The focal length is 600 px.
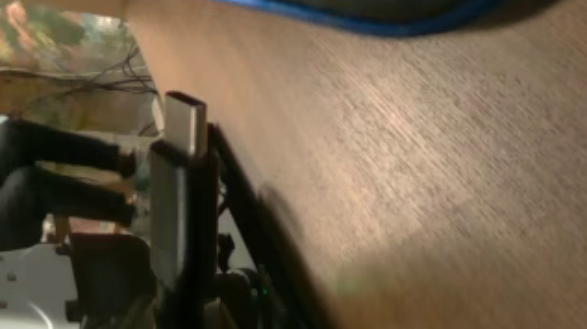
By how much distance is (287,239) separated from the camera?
1.506 feet

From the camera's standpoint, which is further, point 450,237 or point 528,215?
point 450,237

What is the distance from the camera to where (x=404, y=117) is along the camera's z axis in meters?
0.37

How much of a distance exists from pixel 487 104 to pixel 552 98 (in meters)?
0.03

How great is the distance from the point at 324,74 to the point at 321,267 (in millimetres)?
132

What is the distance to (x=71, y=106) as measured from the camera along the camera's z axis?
87.29 inches

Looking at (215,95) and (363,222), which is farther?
(215,95)

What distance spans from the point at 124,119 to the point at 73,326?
211.4cm

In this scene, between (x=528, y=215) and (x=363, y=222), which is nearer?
(x=528, y=215)

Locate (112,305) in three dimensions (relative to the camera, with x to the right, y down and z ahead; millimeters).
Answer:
(-105, 82, 342)

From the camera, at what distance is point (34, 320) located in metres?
0.32

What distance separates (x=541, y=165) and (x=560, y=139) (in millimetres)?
15

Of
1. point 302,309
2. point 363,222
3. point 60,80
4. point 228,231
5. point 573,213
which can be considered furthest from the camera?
point 60,80

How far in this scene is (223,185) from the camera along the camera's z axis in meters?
0.52

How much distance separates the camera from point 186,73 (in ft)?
2.03

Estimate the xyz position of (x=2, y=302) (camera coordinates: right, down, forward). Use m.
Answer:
(-0.159, 0.077, 0.315)

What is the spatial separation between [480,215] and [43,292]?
0.24 m

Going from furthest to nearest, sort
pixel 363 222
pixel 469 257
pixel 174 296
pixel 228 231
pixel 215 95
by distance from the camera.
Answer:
pixel 215 95
pixel 228 231
pixel 363 222
pixel 469 257
pixel 174 296

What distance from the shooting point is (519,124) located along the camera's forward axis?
1.008 feet

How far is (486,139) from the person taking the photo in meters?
0.32

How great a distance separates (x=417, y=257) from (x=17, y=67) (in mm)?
2290

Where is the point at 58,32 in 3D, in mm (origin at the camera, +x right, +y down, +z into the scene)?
(-961, -538, 2304)

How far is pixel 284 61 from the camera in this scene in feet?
1.55
